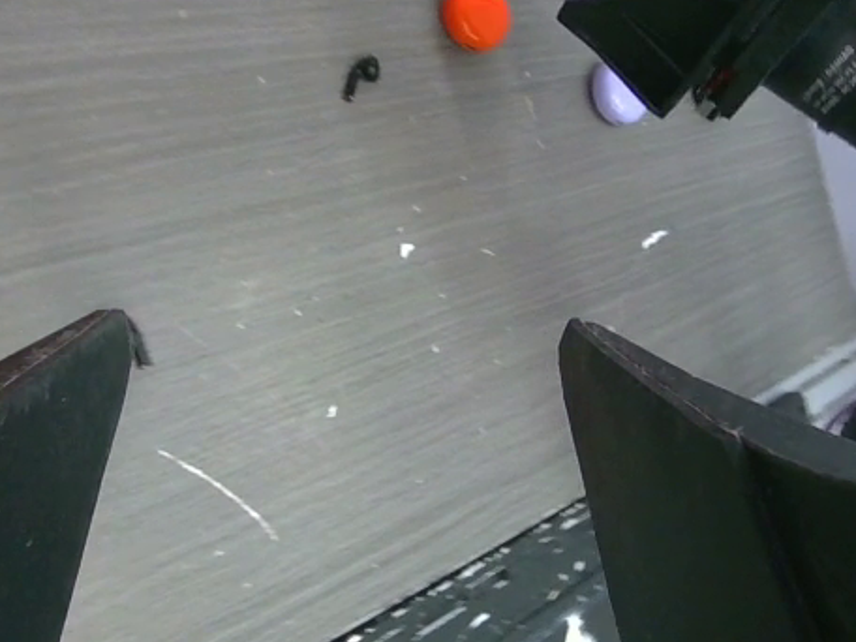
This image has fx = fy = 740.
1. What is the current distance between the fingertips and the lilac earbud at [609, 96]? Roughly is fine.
45cm, roughly.
